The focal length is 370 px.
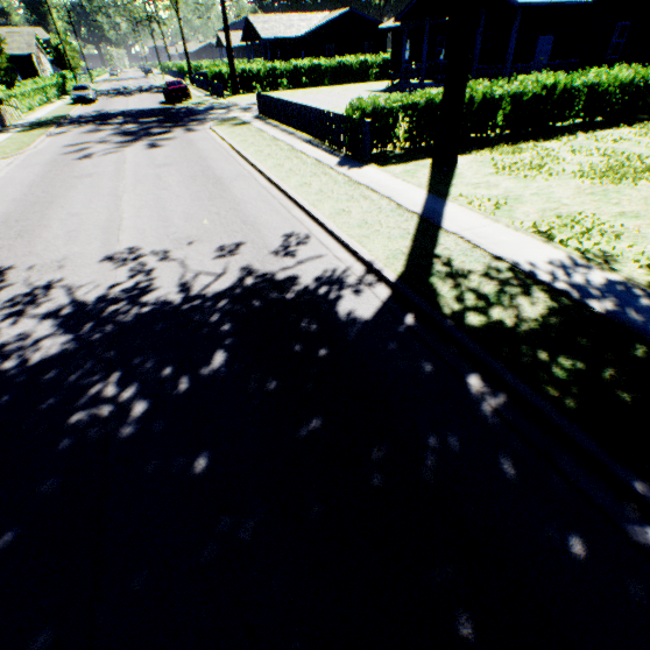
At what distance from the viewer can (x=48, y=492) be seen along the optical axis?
3.53 meters

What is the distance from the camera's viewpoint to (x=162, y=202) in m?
10.7

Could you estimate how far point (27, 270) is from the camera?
7.51 metres

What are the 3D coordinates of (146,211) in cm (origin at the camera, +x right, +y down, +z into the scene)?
(-483, -306, 1011)

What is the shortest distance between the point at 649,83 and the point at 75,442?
26.4 meters

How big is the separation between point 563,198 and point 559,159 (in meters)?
4.17

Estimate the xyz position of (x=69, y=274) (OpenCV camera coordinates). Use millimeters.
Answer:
(-5010, -990, 7296)

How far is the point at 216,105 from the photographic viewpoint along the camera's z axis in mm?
30385

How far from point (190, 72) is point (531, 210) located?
239 ft

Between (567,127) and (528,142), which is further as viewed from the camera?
(567,127)

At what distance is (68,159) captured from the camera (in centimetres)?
1629

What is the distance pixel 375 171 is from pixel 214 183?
5142 millimetres

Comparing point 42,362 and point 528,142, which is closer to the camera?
point 42,362

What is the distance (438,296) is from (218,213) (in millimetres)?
6455

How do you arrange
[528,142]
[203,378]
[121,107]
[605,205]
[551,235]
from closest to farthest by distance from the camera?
[203,378], [551,235], [605,205], [528,142], [121,107]

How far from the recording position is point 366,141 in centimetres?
1281

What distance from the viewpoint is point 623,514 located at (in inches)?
124

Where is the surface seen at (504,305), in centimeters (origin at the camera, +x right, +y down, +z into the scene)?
(266, -28, 553)

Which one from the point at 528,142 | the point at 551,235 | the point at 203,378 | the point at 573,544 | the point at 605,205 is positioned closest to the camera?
the point at 573,544

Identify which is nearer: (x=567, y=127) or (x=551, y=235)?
(x=551, y=235)

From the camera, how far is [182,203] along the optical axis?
1056 centimetres

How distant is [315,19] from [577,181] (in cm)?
4867

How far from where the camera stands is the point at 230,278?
22.4ft
